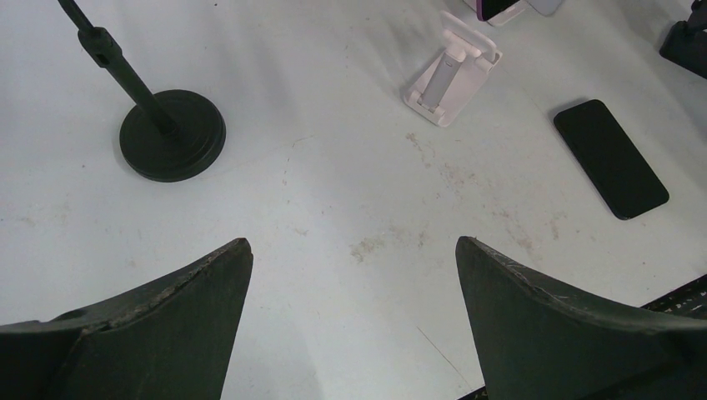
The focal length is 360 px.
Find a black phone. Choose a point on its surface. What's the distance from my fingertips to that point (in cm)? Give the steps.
Where the fingertips would meet: pixel (350, 243), depth ~ 14.9 cm
Black phone: pixel (632, 189), depth ~ 40.8 cm
Forward = object depth - fingertip depth = 40.8 - 14.9 = 25.9 cm
Right of the fingertips ~ 32.0 cm
Down from the fingertips ~ -3.1 cm
Straight-line distance = sqrt(forward**2 + right**2 + down**2) = sqrt(25.9**2 + 32.0**2 + (-3.1)**2) = 41.3 cm
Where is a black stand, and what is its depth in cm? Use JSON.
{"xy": [172, 129], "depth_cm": 39.1}
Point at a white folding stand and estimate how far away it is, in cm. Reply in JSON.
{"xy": [438, 96], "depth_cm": 40.2}
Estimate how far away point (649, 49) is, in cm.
49.0
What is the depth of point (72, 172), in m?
0.39
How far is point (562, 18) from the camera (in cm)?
50.2
